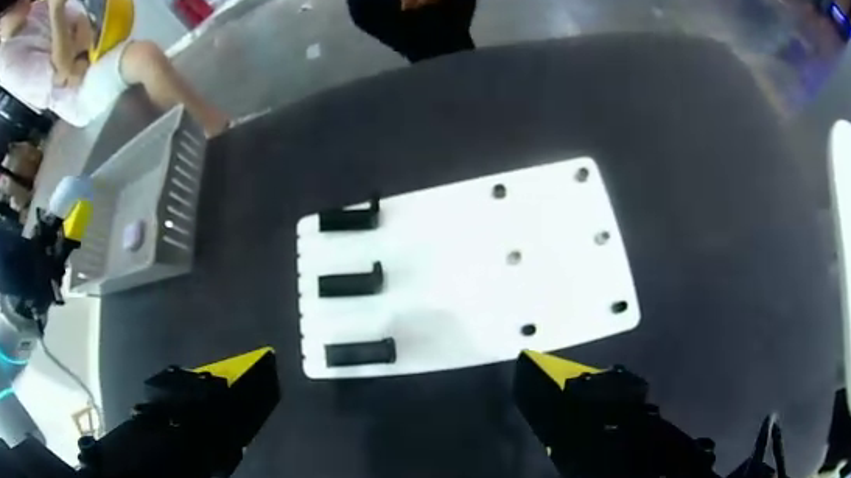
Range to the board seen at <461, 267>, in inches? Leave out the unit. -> 10.6
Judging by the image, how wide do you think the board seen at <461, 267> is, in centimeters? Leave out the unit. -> 15.8
